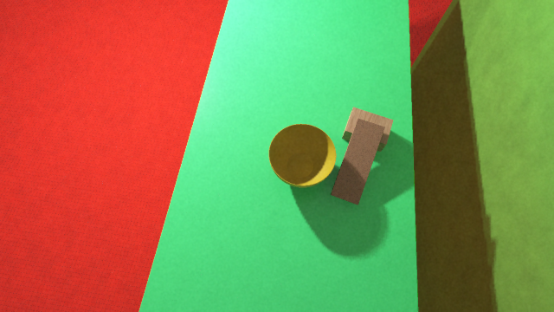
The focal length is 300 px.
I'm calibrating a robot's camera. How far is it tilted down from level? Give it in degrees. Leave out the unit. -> 67
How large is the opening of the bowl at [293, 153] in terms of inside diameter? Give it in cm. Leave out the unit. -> 15
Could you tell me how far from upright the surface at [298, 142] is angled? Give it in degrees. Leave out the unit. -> 42
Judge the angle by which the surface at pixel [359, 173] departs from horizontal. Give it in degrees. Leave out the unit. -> 16
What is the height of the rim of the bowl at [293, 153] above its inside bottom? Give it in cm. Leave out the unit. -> 7
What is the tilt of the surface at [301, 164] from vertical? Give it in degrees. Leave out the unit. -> 90
